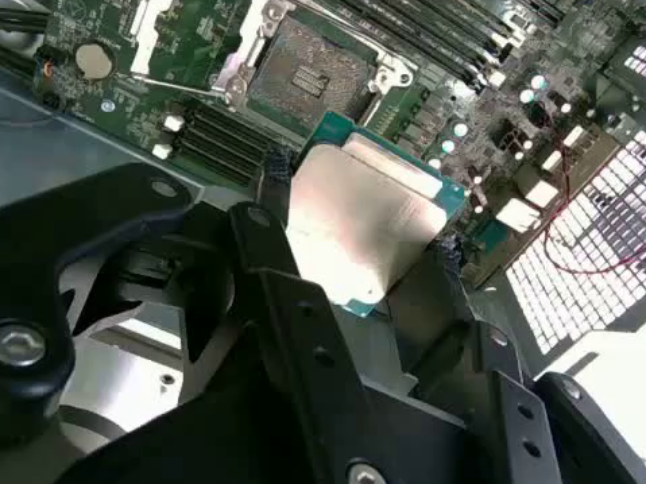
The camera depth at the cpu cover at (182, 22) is 297 mm.
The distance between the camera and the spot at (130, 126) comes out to 330 mm.
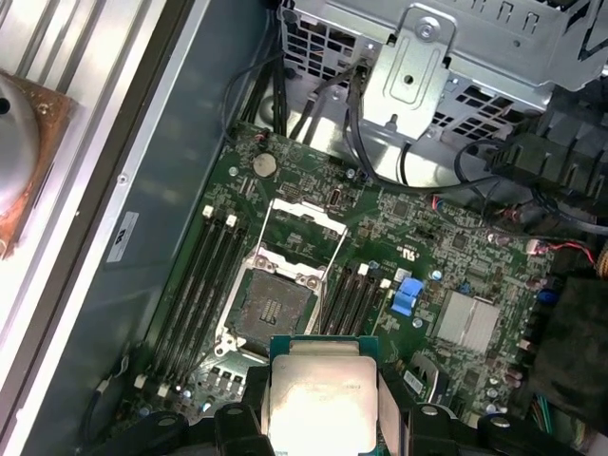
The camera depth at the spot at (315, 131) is 343 mm.
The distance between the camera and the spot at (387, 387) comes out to 133 mm.
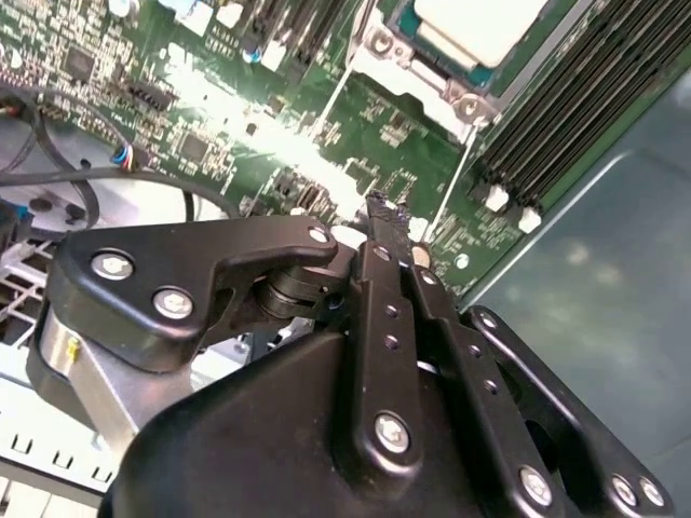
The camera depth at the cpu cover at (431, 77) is 178 mm.
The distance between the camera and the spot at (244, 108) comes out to 195 mm.
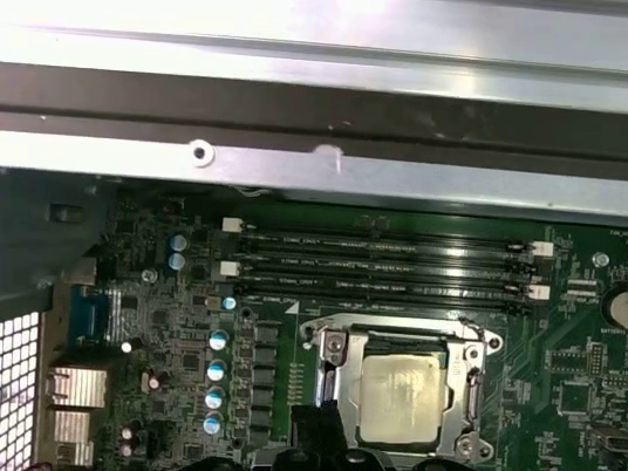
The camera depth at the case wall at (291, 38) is 257 mm.
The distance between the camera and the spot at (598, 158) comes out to 87 mm.
